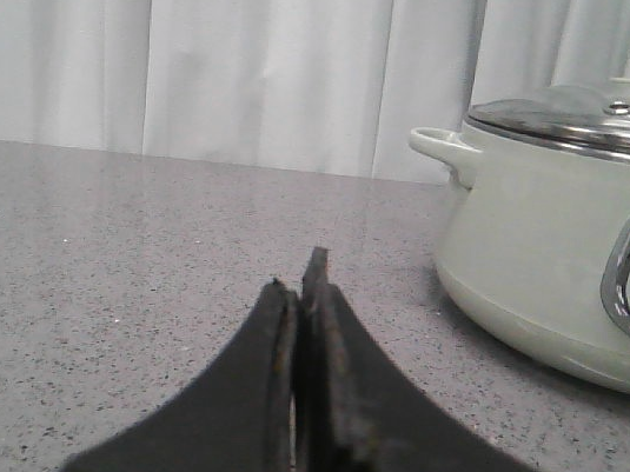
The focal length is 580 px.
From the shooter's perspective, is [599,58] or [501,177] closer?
[501,177]

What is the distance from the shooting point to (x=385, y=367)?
8.9cm

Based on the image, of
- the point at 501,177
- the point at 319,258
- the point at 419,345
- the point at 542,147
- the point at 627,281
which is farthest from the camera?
the point at 419,345

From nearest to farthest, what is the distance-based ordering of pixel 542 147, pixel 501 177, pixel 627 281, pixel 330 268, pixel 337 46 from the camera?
pixel 627 281 → pixel 542 147 → pixel 501 177 → pixel 330 268 → pixel 337 46

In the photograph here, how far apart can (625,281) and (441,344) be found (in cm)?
11.5

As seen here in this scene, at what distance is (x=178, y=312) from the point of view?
0.371 m

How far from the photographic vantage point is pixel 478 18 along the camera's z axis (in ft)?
2.369

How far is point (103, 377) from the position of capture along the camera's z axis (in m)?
0.299

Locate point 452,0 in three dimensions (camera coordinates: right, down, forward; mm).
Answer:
(173, -296, 712)

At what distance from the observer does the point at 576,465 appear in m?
0.270

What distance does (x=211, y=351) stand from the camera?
0.331 meters

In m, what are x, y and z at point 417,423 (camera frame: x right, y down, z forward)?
(0.012, 0.023, 0.072)

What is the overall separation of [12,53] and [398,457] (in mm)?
838

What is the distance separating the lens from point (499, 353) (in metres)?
0.359

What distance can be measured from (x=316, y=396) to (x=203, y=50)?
0.709m

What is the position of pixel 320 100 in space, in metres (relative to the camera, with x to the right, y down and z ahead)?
(0.008, -0.182, 0.764)

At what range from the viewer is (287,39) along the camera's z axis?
2.420 feet

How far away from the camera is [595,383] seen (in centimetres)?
32.6

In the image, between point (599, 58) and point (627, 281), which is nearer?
point (627, 281)

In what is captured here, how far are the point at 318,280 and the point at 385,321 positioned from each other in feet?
0.867

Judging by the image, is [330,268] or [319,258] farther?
[330,268]

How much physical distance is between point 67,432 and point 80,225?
0.282m

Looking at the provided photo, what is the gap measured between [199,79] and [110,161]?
0.159 meters
